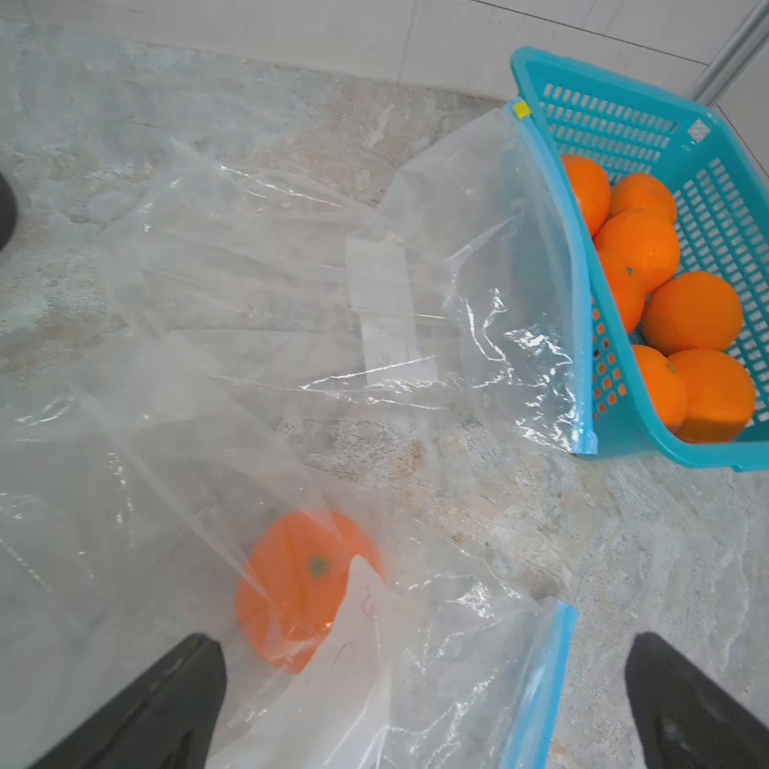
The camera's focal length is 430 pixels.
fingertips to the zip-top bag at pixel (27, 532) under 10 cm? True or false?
false
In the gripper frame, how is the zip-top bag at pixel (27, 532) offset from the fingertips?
19.8 cm left, then 6.3 cm down, then 9.7 cm forward
